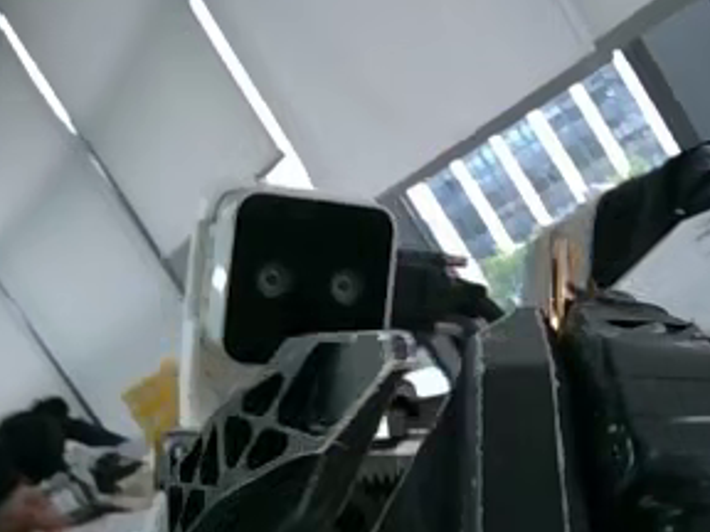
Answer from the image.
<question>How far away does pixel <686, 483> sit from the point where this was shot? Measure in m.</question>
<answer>0.06 meters</answer>
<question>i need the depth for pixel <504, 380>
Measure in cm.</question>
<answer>7 centimeters</answer>
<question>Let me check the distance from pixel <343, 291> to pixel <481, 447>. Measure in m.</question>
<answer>0.18 meters</answer>
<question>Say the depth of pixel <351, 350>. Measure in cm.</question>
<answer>15 centimeters</answer>
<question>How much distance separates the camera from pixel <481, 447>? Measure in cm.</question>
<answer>7 centimeters</answer>
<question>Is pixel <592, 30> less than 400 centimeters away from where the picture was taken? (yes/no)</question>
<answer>Yes</answer>
